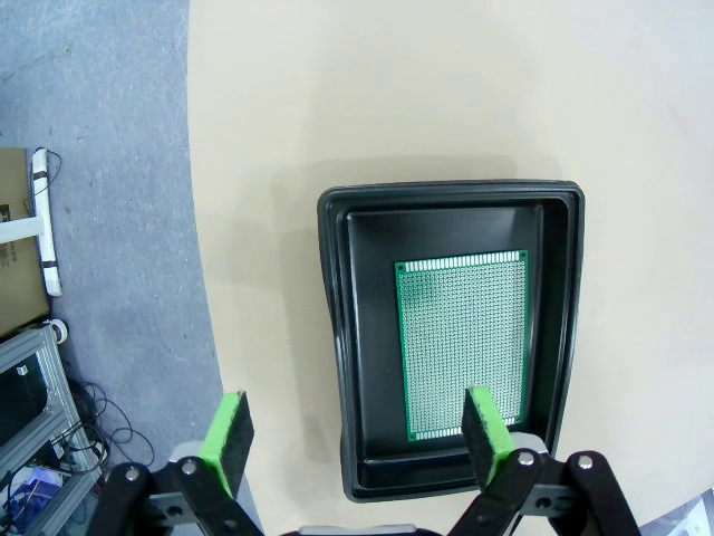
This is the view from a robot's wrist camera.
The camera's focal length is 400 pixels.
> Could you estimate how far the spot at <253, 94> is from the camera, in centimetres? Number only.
19.8
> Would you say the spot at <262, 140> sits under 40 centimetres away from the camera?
yes
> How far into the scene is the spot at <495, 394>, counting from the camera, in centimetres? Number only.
24.1
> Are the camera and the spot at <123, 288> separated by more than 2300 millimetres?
no
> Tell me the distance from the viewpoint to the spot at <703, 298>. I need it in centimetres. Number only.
23.6
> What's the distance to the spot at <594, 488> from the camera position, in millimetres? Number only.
79
